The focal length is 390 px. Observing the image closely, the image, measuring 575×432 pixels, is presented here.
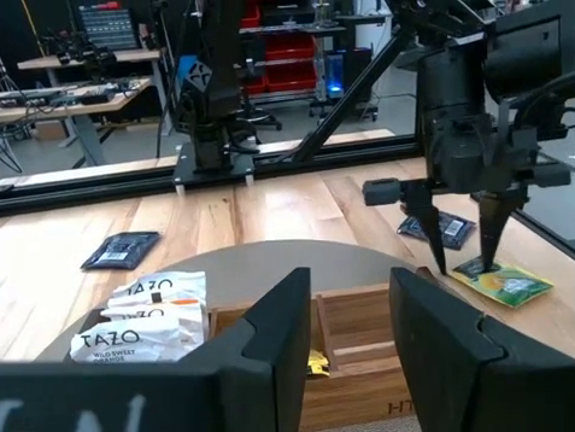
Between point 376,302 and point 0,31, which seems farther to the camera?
point 0,31

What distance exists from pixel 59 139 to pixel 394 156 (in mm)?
3716

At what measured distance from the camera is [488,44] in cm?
29.2

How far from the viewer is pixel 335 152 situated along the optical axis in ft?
2.203

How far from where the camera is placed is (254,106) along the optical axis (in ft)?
13.460

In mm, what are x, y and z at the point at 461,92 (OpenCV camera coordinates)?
(146, -104, 318)

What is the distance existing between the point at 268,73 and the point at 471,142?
4.144 metres

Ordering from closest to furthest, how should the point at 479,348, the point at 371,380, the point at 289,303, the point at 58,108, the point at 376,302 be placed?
the point at 479,348 < the point at 289,303 < the point at 371,380 < the point at 376,302 < the point at 58,108

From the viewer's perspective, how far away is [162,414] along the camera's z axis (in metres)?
0.036

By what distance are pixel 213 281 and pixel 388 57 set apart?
417mm

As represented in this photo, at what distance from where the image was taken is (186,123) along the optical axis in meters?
0.593

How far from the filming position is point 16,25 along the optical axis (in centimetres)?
357.7

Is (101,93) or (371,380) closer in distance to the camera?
(371,380)

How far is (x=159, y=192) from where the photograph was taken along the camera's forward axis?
0.626 metres

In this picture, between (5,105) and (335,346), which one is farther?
(5,105)

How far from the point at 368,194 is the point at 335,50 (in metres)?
3.901

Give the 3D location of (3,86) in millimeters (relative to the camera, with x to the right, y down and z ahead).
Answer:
(-2558, -1169, 3701)

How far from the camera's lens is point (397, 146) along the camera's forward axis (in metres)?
0.670

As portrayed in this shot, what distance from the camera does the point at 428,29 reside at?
1.041ft

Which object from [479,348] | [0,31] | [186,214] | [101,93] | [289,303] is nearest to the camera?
[479,348]

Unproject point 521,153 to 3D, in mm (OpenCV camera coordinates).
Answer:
(177, -47, 281)

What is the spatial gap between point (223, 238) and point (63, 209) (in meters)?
0.290

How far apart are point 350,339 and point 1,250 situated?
0.459 m
